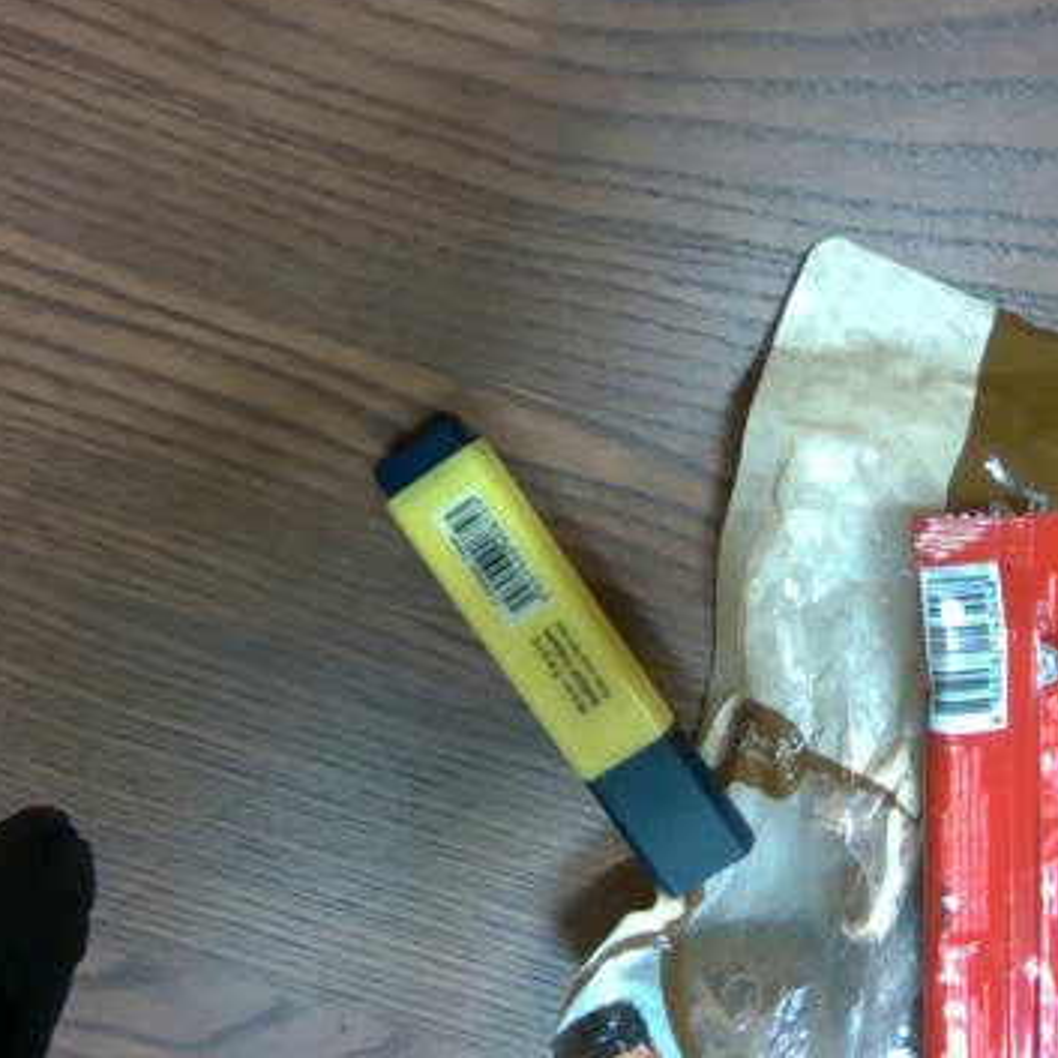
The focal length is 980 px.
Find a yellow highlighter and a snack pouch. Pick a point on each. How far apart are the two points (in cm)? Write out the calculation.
Yellow highlighter: pixel (457, 502), depth ≈ 20.4 cm
Snack pouch: pixel (936, 409), depth ≈ 20.3 cm
Gap across the image ≈ 10.2 cm
Depth gap = 20.4 - 20.3 = 0.1 cm
Straight-line distance = sqrt(gap across the image^2 + depth gap^2) = sqrt(10.2^2 + 0.1^2) = 10.2 cm
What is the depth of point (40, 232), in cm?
20.6
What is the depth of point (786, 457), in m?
0.200
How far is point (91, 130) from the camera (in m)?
0.202
